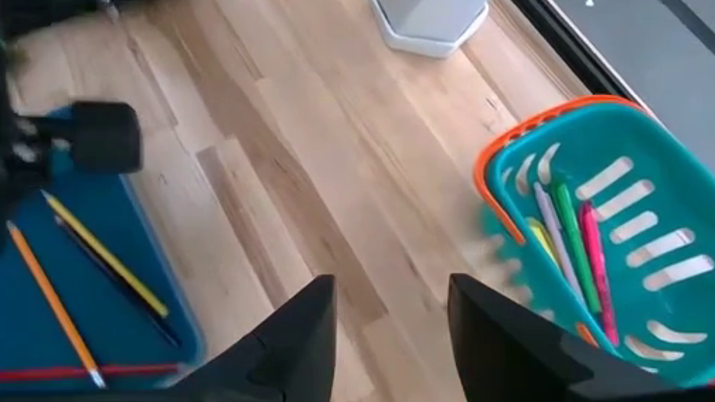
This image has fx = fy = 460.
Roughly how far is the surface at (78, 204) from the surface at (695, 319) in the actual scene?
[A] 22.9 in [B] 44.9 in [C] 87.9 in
[A] 22.9 in
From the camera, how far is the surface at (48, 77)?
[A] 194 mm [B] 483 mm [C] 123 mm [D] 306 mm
[B] 483 mm
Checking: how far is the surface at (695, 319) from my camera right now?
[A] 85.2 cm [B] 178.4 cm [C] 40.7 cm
[C] 40.7 cm
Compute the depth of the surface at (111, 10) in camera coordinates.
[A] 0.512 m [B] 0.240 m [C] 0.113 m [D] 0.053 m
[A] 0.512 m
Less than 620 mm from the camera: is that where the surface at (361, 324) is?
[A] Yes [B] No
[A] Yes
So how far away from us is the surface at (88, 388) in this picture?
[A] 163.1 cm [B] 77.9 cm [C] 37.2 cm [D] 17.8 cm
[C] 37.2 cm
